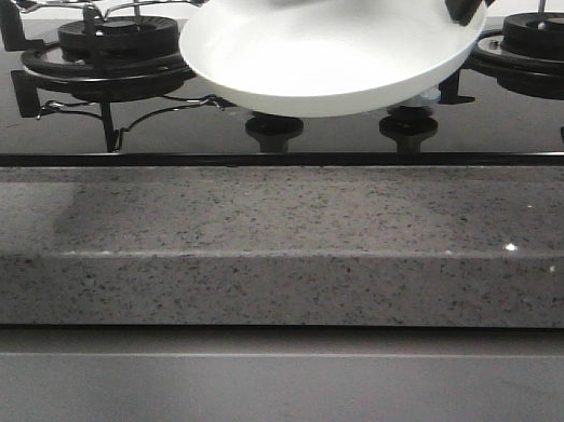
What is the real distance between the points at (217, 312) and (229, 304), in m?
0.007
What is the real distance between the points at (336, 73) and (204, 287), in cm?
13.9
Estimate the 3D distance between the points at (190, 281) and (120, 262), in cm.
3.2
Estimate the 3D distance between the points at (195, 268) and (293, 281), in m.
0.044
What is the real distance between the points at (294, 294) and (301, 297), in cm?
0.4
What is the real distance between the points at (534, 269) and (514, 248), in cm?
1.3
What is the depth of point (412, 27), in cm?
34.6
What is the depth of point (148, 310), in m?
0.244
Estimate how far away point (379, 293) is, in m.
0.238
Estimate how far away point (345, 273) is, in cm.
23.4
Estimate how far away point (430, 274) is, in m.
0.233
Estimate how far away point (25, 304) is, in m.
0.244
